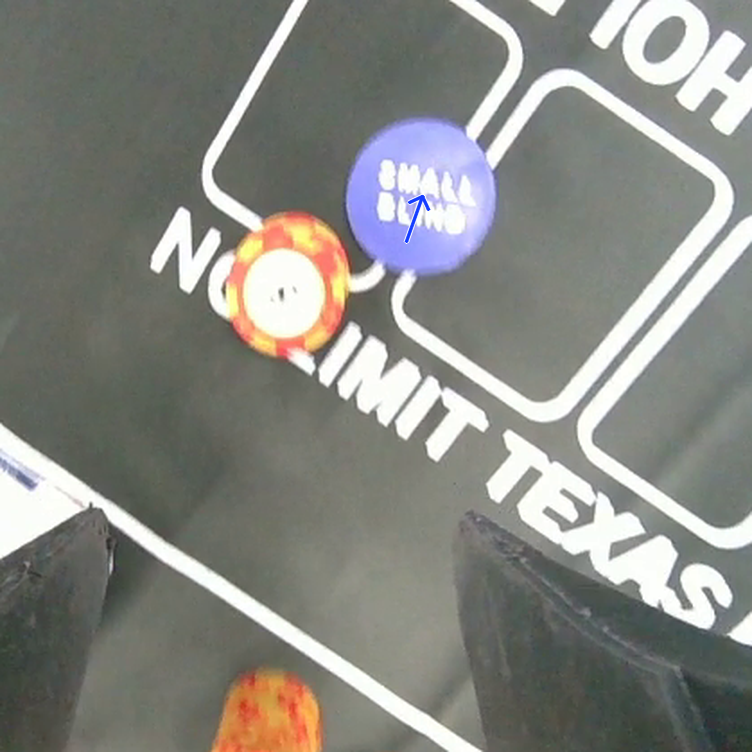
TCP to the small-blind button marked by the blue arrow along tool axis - 12.6 centimetres
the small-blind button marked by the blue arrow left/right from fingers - right: 4.6 centimetres
